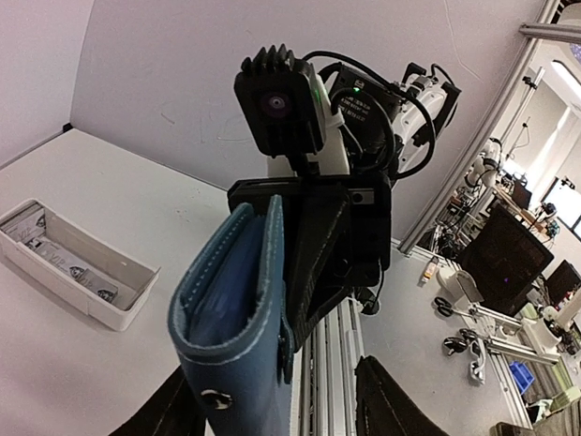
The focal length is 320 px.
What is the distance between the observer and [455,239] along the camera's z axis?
2601 millimetres

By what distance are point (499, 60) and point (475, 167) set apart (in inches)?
65.34

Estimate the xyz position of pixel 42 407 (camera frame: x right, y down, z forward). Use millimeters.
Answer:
(-287, 225, 249)

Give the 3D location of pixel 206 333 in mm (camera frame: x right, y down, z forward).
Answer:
(-18, 26, 66)

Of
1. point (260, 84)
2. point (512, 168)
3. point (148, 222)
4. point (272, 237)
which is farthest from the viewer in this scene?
point (512, 168)

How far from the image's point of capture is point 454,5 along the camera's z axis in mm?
567

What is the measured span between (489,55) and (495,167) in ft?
4.785

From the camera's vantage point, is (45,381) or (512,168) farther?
(512,168)

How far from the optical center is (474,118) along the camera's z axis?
711 millimetres

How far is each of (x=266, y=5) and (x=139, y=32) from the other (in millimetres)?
319

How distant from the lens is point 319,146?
0.522 ft

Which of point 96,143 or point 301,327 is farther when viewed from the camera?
point 96,143

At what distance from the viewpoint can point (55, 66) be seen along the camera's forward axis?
1.859 feet

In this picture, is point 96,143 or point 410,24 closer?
point 410,24

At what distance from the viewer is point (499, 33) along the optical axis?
587 mm

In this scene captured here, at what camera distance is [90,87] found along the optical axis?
695 millimetres

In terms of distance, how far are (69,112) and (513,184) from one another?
11.702 ft

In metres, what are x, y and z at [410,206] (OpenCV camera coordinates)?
(0.339, -0.030, 0.859)

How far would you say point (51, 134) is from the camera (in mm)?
675

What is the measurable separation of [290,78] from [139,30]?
0.735 metres

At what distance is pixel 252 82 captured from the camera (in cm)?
13.2

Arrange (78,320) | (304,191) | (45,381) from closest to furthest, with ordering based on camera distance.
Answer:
1. (304,191)
2. (45,381)
3. (78,320)

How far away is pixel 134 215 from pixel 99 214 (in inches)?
2.84
